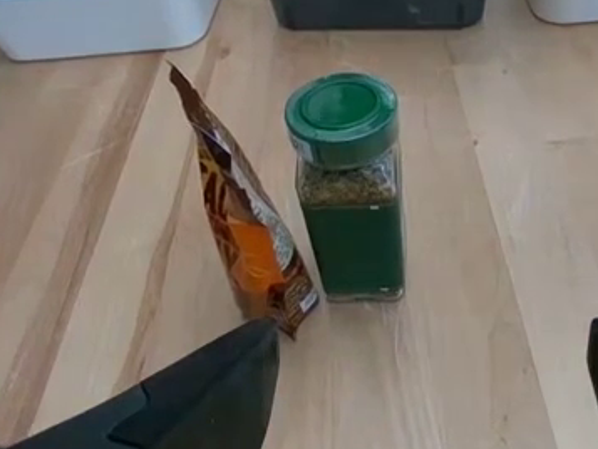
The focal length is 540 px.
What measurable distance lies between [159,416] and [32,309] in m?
0.280

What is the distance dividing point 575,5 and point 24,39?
1.475ft

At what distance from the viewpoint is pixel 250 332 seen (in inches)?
3.87

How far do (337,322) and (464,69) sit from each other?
23.5 cm

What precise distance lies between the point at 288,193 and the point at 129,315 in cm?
11.4

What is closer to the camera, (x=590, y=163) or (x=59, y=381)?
(x=59, y=381)

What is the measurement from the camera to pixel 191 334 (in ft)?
0.937

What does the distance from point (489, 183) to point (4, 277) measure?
0.288 m

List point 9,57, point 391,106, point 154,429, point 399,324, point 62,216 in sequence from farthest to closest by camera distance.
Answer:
point 9,57
point 62,216
point 399,324
point 391,106
point 154,429

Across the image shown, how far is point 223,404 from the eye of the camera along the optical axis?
8.0 centimetres

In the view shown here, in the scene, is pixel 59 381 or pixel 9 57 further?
pixel 9 57

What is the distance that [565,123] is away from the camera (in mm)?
341

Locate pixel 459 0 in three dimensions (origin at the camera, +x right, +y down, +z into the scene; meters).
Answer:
(0.127, -0.177, 0.422)

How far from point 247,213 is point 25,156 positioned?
27.2 cm

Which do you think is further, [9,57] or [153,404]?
[9,57]

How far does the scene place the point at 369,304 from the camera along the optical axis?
27.7cm

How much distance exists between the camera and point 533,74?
382 mm

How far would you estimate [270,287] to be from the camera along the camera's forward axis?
246mm

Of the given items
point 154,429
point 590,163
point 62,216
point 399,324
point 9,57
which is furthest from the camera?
point 9,57

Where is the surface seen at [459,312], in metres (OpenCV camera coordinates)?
(0.080, 0.044, 0.262)

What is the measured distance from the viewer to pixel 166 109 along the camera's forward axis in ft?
1.410

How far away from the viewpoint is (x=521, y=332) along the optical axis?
0.247m

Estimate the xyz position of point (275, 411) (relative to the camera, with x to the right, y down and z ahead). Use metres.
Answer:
(-0.010, 0.085, 0.248)
